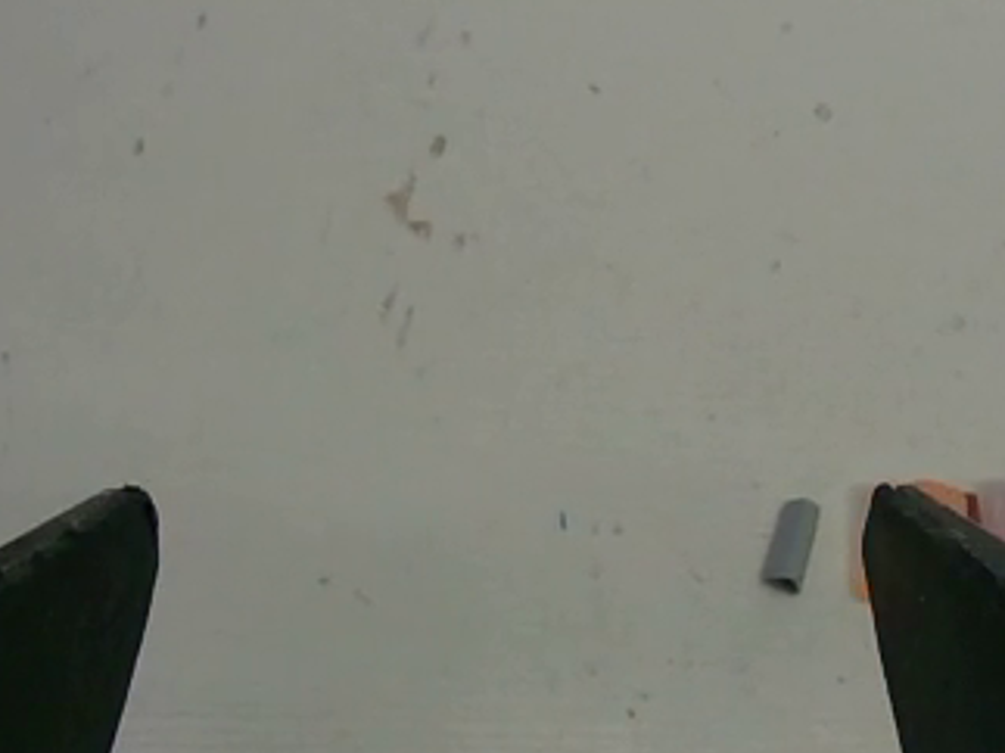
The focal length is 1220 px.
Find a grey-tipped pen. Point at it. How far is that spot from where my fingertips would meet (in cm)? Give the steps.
Where the fingertips would meet: at (527, 514), depth ≈ 14.8 cm
Grey-tipped pen: at (785, 561), depth ≈ 39.9 cm
Forward = object depth - fingertip depth = 39.9 - 14.8 = 25.1 cm
Right of the fingertips ≈ 7.1 cm
Down from the fingertips ≈ 5.7 cm
Total distance = √(forward² + right² + down²) = √(25.1² + 7.1² + 5.7²) = 26.7 cm
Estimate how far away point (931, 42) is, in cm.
54.3
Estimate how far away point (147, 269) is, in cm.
40.6
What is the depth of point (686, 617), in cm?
38.8
